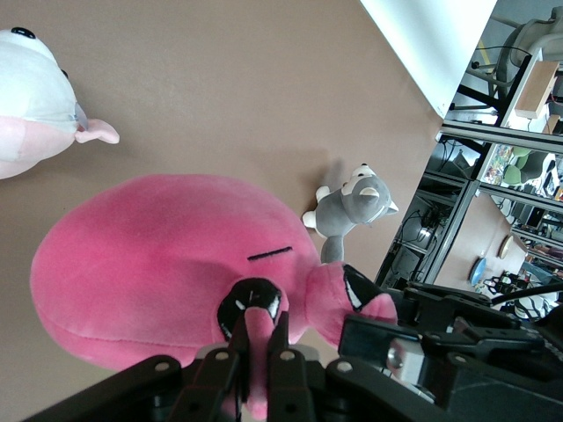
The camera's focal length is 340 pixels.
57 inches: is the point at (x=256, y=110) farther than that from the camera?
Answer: No
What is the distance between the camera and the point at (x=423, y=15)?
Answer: 34 inches
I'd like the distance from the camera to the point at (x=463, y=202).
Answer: 67 inches
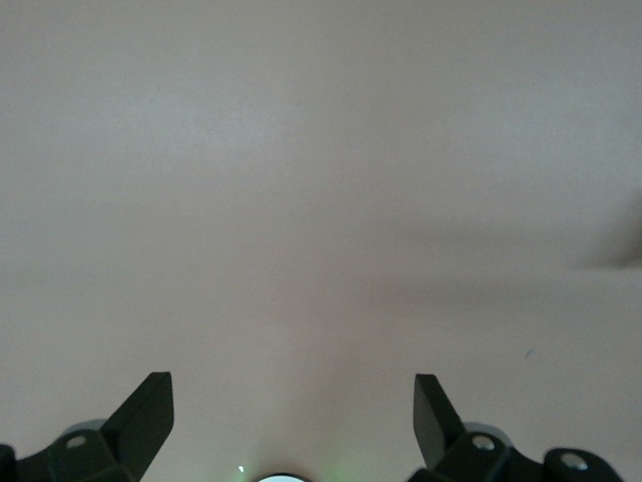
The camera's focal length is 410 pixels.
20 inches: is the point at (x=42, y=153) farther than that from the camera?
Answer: Yes
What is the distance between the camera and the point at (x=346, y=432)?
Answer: 27 inches
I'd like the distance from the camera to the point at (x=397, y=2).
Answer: 22 inches
